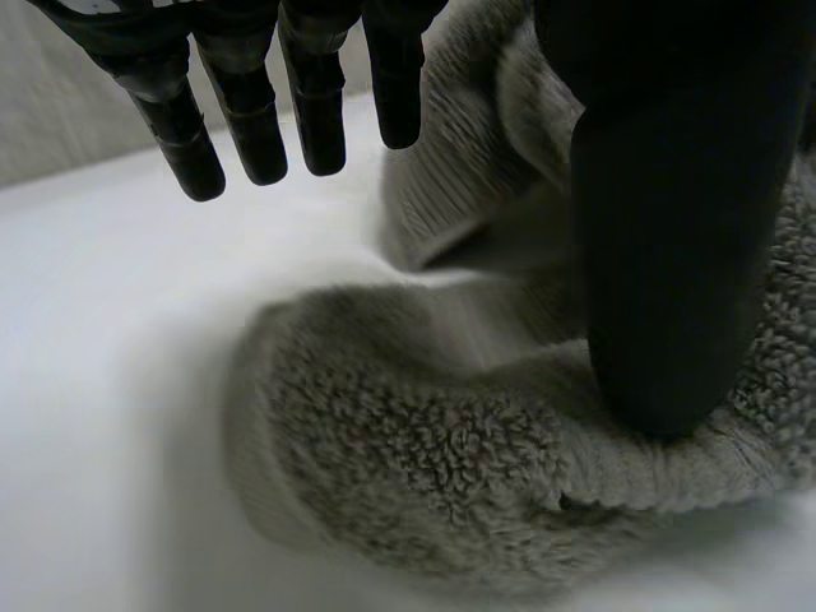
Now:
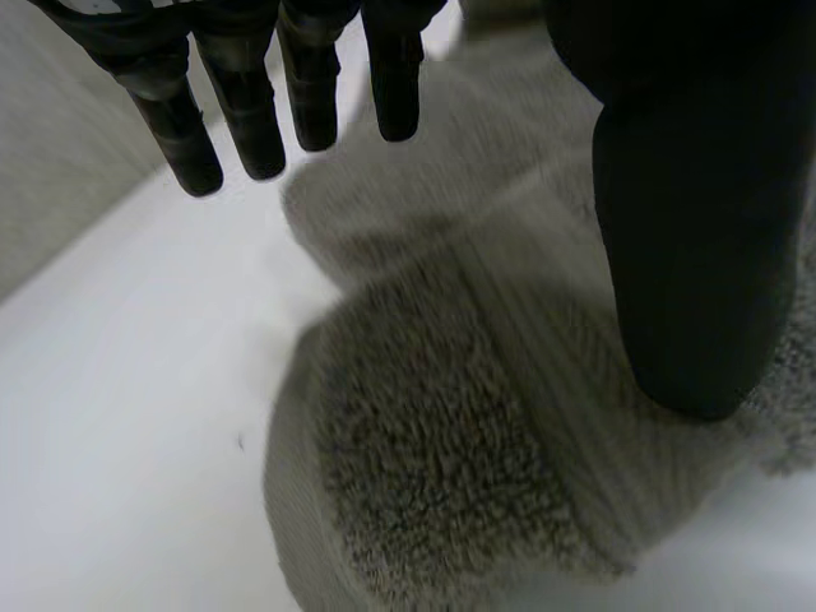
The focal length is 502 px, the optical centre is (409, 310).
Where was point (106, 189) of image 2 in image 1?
[22, 161]
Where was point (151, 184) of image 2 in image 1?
[75, 174]
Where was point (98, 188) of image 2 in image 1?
[14, 157]
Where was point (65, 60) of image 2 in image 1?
[35, 24]
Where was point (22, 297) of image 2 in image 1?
out of view
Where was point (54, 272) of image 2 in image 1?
out of view
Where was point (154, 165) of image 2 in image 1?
[91, 158]
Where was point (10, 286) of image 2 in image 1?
out of view
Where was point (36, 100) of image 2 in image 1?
out of view
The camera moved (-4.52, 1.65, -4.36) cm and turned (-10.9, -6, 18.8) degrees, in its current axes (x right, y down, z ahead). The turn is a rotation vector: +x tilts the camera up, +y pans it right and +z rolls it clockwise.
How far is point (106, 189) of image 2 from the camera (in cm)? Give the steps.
Match in image 1: (22, 161)
Lens distortion: small
With the camera's turn undone = (22, 161) rotated by (10.9, 6, -18.8) degrees = (42, 193)
Parallax in x = 42 - 106 = -64 px
Pixels from centre = 42 - 409 = -367 px
Depth = (focal length × move right - pixels from centre × move ahead) / parallax = (502 × (-4.52) - (-367) × (-4.36)) / (-64) = (-2269.04 - 1600.12) / (-64) = -3869.16 / (-64) = 60.5 cm
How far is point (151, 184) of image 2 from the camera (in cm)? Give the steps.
Match in image 1: (75, 174)
Lens distortion: small
With the camera's turn undone = (75, 174) rotated by (10.9, 6, -18.8) degrees = (92, 188)
Parallax in x = 92 - 151 = -59 px
Pixels from centre = 92 - 409 = -317 px
Depth = (focal length × move right - pixels from centre × move ahead) / parallax = (502 × (-4.52) - (-317) × (-4.36)) / (-59) = (-2269.04 - 1382.12) / (-59) = -3651.16 / (-59) = 61.9 cm
